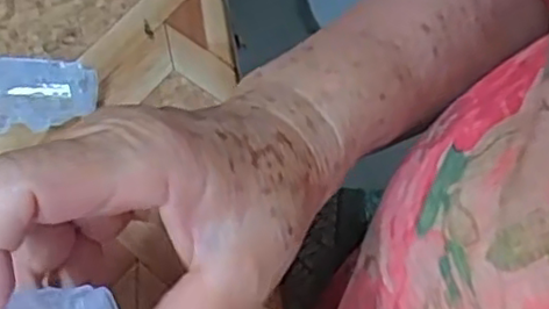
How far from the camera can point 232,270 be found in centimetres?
23.3

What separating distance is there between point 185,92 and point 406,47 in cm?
10.6

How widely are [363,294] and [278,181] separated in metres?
0.116

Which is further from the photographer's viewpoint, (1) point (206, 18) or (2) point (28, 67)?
(1) point (206, 18)

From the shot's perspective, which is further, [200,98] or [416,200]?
[200,98]

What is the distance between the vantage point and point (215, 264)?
23.3 cm

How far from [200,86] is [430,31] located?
0.108 metres

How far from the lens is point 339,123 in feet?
0.929

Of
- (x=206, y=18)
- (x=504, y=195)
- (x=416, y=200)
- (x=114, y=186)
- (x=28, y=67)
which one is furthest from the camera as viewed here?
(x=206, y=18)

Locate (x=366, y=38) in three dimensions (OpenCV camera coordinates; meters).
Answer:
(0.036, -0.045, 0.310)

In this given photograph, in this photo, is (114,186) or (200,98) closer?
(114,186)

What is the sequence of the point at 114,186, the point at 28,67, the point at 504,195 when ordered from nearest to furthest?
the point at 114,186, the point at 504,195, the point at 28,67

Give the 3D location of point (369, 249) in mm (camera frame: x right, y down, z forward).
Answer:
(41, 42, 346)

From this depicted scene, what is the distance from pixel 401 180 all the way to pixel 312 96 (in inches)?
2.34

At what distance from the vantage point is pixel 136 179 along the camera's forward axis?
0.706 ft

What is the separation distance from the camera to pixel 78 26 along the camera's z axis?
38.7 centimetres

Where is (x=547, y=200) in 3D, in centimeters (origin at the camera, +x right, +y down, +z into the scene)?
(8.4, 1.5, 25.1)

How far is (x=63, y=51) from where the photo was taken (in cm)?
37.6

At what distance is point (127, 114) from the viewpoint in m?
0.229

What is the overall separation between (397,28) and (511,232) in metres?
0.106

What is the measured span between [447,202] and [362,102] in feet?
0.155

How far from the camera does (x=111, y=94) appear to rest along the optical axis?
14.22 inches

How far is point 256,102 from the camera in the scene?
27.8 centimetres
